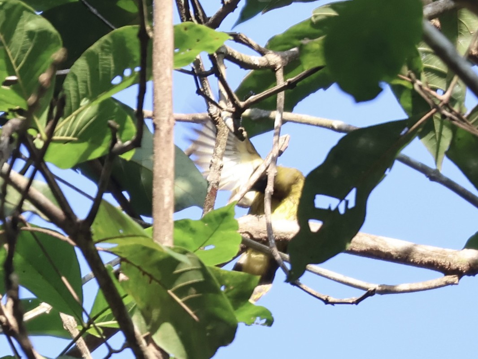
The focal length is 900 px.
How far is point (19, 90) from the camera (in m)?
0.55
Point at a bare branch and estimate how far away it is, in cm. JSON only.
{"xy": [393, 250], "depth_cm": 81.8}
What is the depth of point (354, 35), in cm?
50.2
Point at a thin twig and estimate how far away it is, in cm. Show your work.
Position in the image: (273, 170)
Edge pixels: (278, 68), (286, 275)
Size in pixels = sqrt((286 - 278)**2 + (275 - 68)**2) = 207 px
True size ~ 18.2 cm
Depth = focal length * true size / size in pixels = 900 * 18.2 / 207 = 79.1 cm
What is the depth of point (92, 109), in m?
0.57
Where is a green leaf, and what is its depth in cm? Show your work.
Position in the image: (107, 82)
Edge pixels: (45, 158), (191, 23)
Size in pixels = sqrt((191 - 45)**2 + (158 - 23)**2) = 199 px
True size ~ 12.6 cm
Depth = focal length * true size / size in pixels = 900 * 12.6 / 199 = 57.0 cm
